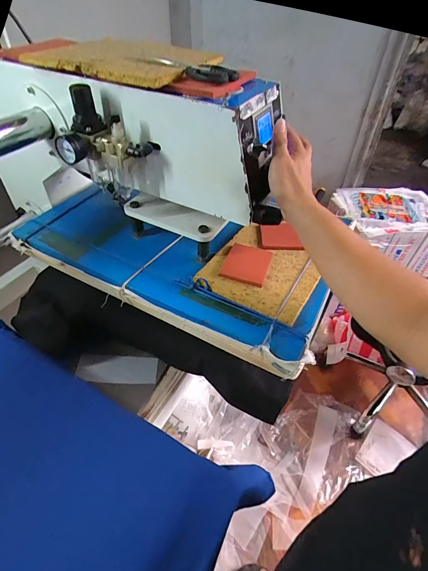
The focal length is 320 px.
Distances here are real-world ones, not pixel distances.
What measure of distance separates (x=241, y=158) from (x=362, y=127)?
112.4 centimetres

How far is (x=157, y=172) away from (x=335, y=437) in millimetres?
1333

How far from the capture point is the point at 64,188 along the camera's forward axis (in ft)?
2.496

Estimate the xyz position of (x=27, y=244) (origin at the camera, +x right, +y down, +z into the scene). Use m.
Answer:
(-0.373, -0.082, 0.632)

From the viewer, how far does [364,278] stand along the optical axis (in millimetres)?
399

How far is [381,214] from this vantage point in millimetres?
1418

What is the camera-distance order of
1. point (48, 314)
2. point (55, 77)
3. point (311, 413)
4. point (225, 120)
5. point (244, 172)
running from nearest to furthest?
point (225, 120) < point (244, 172) < point (55, 77) < point (48, 314) < point (311, 413)

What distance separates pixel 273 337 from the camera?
46.8 cm

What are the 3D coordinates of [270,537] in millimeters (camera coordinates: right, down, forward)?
(199, 887, 1113)

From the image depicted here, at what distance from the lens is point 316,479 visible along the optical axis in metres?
1.243

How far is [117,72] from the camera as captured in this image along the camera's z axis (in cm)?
42.8

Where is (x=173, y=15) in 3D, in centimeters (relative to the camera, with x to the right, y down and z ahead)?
(-16.0, -106.6, 125.1)

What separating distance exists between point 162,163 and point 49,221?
1.014ft

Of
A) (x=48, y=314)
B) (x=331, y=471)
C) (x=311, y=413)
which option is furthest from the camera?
(x=311, y=413)

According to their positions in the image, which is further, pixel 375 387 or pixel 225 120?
pixel 375 387

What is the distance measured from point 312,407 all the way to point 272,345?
114.5 centimetres

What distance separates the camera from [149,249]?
1.947ft

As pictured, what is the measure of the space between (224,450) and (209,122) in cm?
94.7

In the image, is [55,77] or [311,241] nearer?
[311,241]

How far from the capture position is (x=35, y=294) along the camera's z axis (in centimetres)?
65.1

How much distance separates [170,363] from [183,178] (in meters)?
0.362

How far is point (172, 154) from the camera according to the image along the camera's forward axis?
1.558 ft

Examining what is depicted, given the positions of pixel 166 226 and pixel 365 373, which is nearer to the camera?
pixel 166 226
